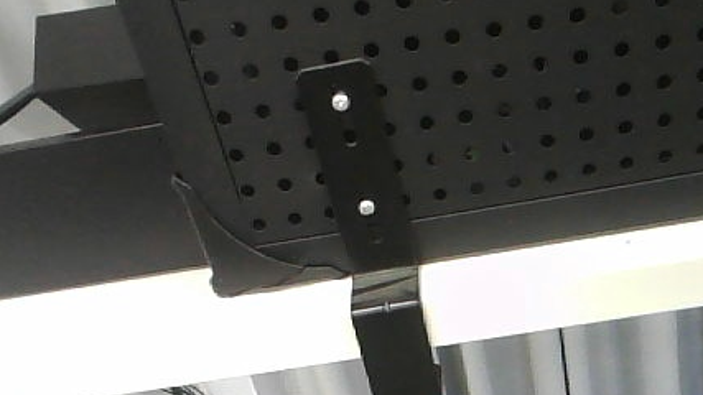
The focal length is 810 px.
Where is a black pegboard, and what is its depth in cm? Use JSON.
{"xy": [555, 68], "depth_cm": 31.9}
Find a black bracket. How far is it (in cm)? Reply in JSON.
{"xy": [338, 92], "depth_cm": 32.0}
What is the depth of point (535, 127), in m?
0.332
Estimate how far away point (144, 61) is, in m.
0.316
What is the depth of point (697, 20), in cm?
31.1
